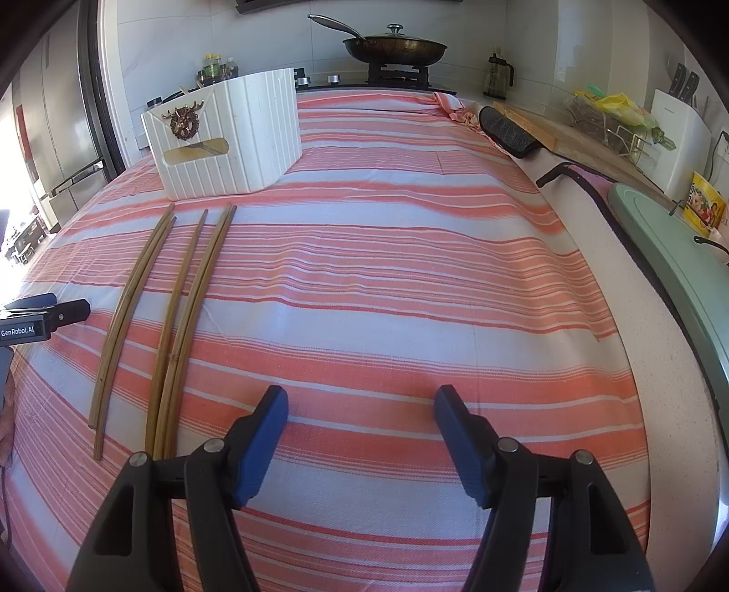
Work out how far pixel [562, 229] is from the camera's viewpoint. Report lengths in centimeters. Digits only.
19.3
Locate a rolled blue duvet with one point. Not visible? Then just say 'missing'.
missing
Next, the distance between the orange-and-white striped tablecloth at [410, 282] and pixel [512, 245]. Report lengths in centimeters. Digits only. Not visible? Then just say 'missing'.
9.2
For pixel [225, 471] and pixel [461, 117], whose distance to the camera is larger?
pixel [461, 117]
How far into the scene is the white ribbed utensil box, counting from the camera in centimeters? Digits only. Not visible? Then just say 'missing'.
20.7
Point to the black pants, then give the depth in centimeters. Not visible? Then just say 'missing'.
missing
